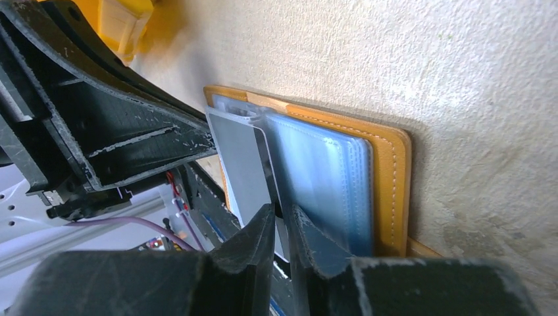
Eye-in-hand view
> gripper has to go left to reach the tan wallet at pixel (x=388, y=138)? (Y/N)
N
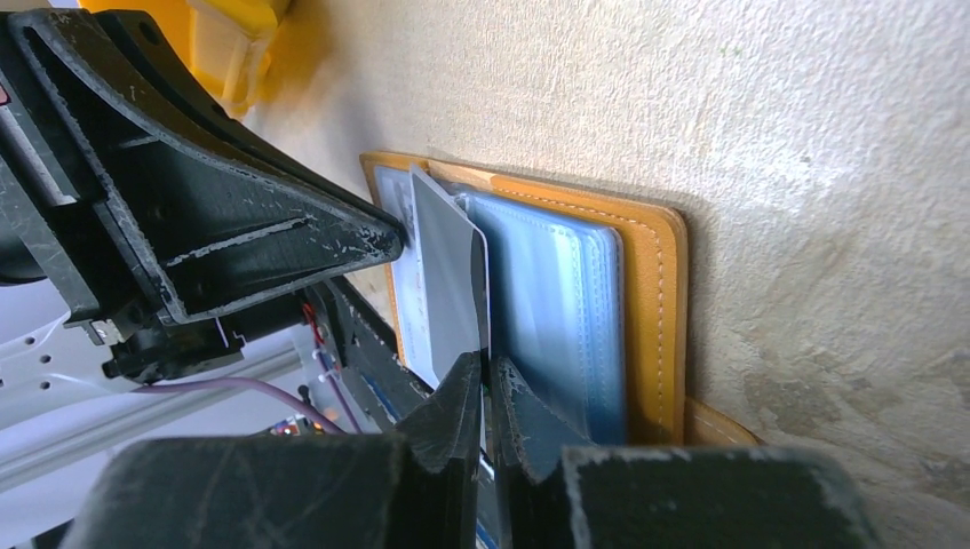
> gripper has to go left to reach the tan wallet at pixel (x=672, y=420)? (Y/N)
N
